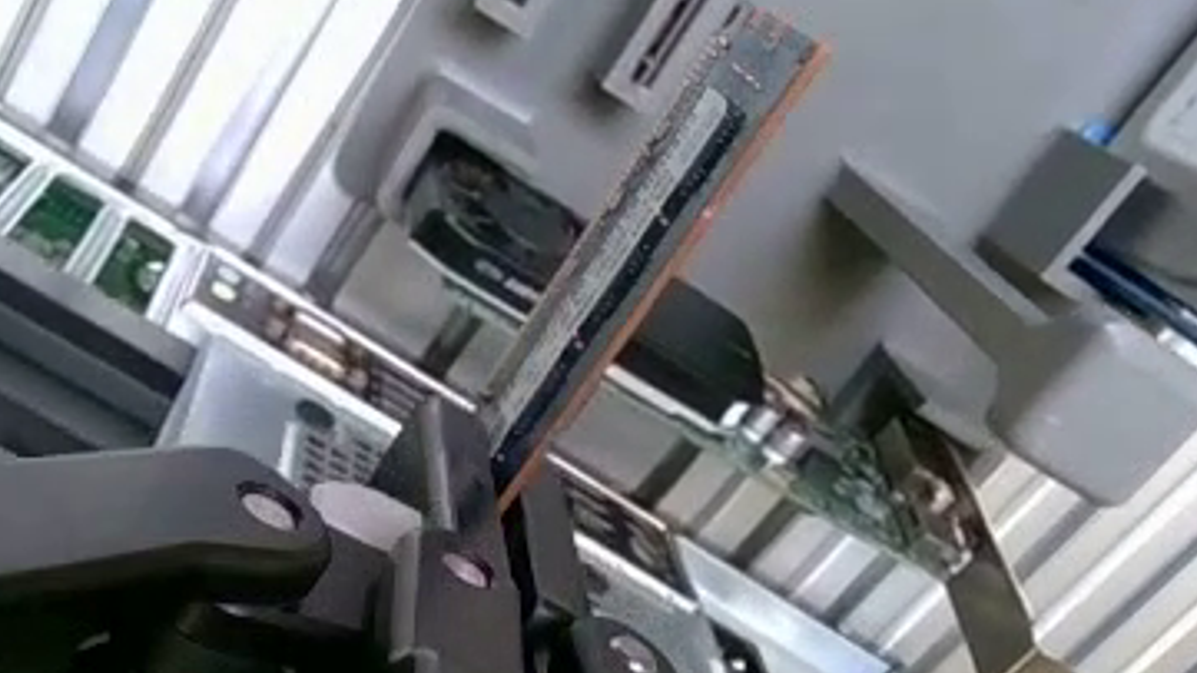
<question>what length is the ram
(in cm) A rough figure will do. Reply in plain English.</question>
<answer>In the real world, the longest dimension of the ram is about 5 cm.</answer>
<question>What's the depth of the ram in this frame in cm? A rough figure will do. Reply in plain English.</question>
<answer>The camera is separated from the ram by 13 cm.</answer>
